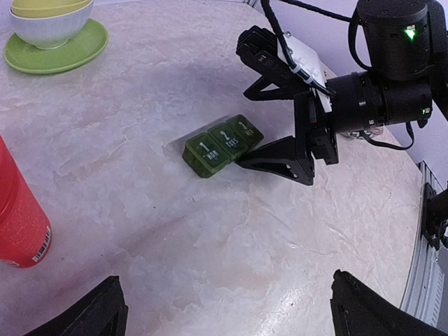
- the red cylindrical bottle seen at 25,227 approach depth from fingertips (inches): 0.7
- sideways offset of the red cylindrical bottle seen at 25,227 from fingertips (inches; use signs: + is left): +4.5
- vertical aim offset for the red cylindrical bottle seen at 25,227, gripper frame (inches; use signs: + is down): -0.4
